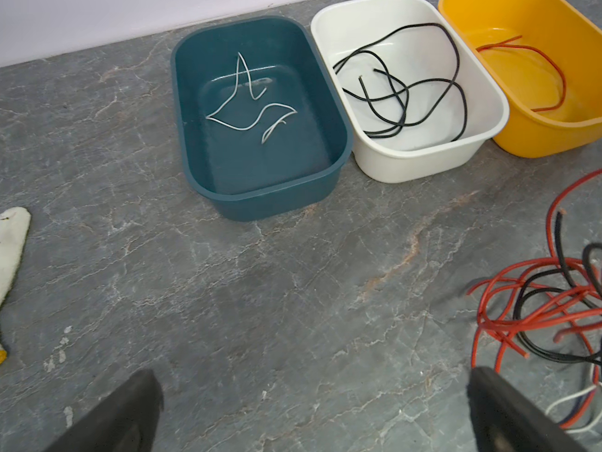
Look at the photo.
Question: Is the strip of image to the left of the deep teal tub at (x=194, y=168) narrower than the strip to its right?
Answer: yes

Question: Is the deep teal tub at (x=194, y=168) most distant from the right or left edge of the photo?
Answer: right

